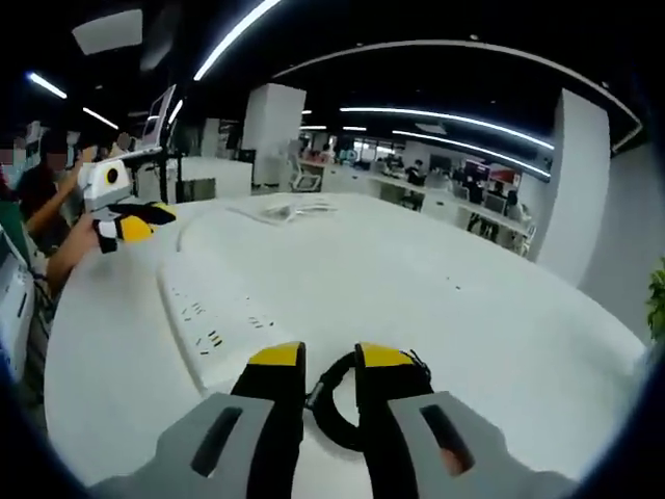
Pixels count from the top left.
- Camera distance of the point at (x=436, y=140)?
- roughly 428.8 centimeters
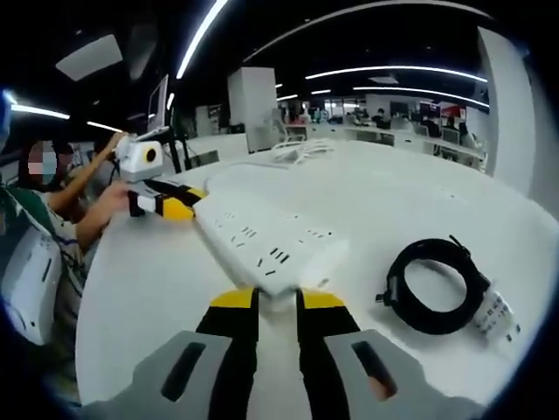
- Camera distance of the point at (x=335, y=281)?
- roughly 14.4 centimeters
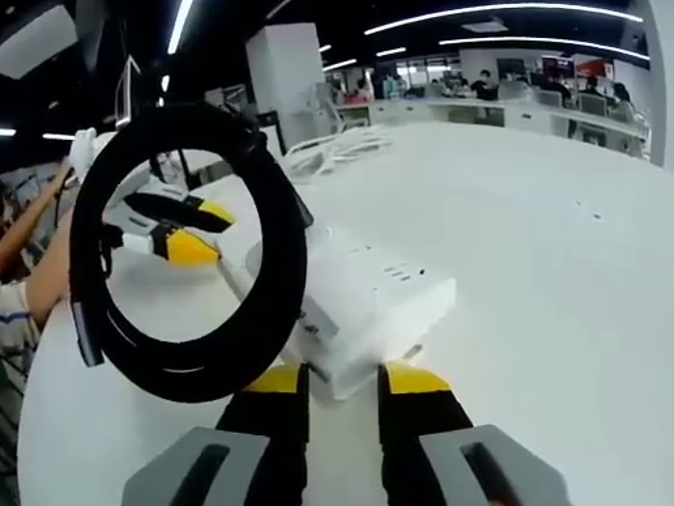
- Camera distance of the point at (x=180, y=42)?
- roughly 300.9 centimeters
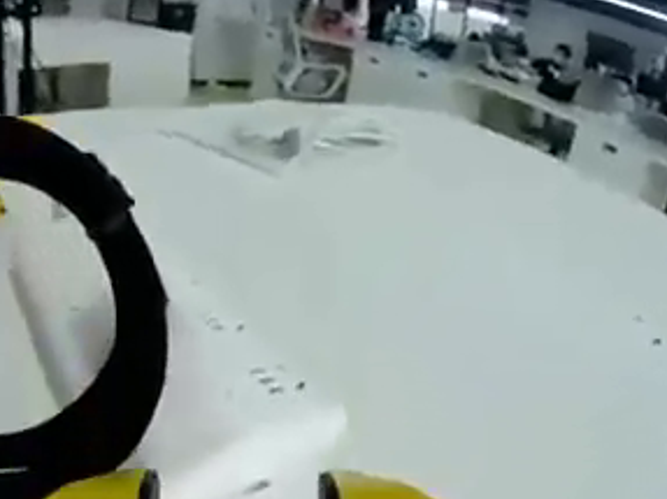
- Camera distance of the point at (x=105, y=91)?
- roughly 190.5 centimeters
